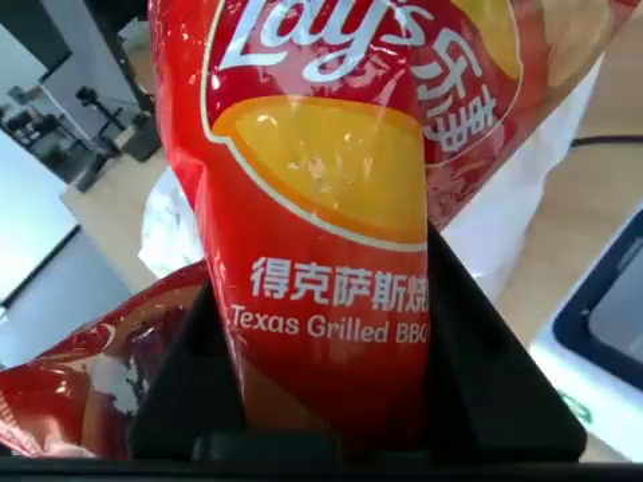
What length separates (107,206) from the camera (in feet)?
2.932

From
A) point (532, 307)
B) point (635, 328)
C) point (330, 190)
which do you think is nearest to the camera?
point (330, 190)

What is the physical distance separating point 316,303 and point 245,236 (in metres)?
0.015

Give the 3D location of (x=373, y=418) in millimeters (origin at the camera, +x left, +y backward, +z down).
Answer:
(-9, -75, 30)

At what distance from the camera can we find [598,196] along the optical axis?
1.028 ft

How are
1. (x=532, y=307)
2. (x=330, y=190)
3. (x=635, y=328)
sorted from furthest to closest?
(x=532, y=307) > (x=635, y=328) > (x=330, y=190)

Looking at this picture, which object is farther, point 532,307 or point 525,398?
point 532,307

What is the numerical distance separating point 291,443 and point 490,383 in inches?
1.35

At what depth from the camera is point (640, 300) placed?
0.204 m

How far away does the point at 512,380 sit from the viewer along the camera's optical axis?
7.4 centimetres

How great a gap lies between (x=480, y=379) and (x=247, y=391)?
1.52 inches

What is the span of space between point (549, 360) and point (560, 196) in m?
0.154

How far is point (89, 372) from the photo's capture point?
3.78 inches

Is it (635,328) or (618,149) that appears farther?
(618,149)

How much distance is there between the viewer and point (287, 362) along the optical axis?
0.071 meters

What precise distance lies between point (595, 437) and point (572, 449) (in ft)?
0.665

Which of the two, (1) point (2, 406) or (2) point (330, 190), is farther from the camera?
(1) point (2, 406)

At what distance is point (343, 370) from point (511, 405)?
0.087 ft

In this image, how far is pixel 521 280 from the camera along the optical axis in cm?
29.9

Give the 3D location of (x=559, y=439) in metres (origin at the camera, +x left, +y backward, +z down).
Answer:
(-0.035, -0.066, 0.029)

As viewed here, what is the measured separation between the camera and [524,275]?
30.1 cm

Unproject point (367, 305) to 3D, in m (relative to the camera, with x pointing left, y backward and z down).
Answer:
(-0.007, -0.071, 0.010)

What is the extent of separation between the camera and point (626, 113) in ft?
1.139
